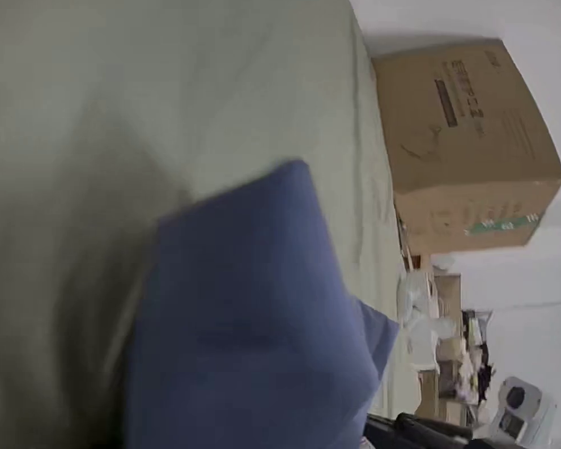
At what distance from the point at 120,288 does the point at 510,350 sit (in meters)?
2.99

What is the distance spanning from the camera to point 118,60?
0.295 ft

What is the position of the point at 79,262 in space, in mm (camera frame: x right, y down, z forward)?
(-49, 7, 70)

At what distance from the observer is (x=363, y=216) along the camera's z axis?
1.217 feet

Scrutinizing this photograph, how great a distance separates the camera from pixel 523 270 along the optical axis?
2248 mm

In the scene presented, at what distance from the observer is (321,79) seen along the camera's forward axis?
1.016 ft

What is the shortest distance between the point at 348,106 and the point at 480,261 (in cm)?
254.5

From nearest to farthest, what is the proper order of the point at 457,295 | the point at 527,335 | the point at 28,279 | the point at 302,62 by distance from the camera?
the point at 28,279 → the point at 302,62 → the point at 457,295 → the point at 527,335

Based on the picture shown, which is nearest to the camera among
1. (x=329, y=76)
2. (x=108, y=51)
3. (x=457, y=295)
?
(x=108, y=51)

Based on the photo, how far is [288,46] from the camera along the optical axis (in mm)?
236

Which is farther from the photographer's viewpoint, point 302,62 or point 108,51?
point 302,62

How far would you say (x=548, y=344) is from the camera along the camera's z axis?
1958 millimetres

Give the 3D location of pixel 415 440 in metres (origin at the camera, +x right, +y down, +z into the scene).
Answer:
(0.070, 0.109, 0.130)

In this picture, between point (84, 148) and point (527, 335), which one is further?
point (527, 335)

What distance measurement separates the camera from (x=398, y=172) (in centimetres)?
84.0

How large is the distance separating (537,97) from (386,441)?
4.975 feet

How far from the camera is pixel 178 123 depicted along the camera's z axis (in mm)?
113

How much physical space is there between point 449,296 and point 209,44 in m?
1.77

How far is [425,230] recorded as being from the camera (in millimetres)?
995

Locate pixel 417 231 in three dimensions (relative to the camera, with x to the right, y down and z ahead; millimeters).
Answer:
(450, 10, 1006)

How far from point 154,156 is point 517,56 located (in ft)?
4.47

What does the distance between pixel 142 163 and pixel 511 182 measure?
874 millimetres
